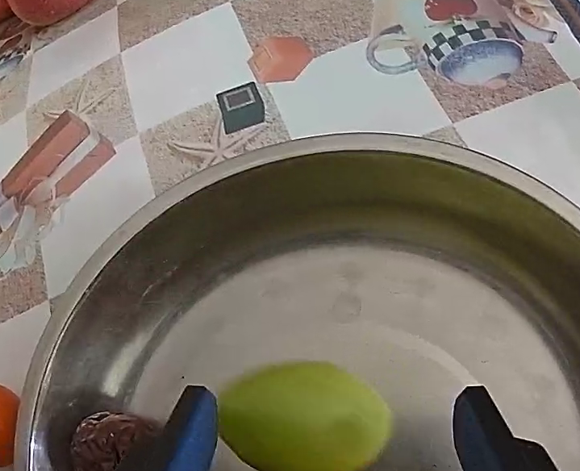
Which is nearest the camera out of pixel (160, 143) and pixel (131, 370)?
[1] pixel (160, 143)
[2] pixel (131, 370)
[2]
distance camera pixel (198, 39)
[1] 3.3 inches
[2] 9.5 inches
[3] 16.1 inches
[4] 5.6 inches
[2]
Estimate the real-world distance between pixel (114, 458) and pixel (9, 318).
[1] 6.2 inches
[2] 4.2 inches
[2]
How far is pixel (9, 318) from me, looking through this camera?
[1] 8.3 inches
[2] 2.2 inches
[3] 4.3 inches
[1]
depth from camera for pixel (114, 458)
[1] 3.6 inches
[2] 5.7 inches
[2]
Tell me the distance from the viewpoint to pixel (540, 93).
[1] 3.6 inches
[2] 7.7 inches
[2]
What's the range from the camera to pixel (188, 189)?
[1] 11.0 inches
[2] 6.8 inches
[2]
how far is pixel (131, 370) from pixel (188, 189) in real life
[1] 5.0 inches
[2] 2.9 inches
[2]
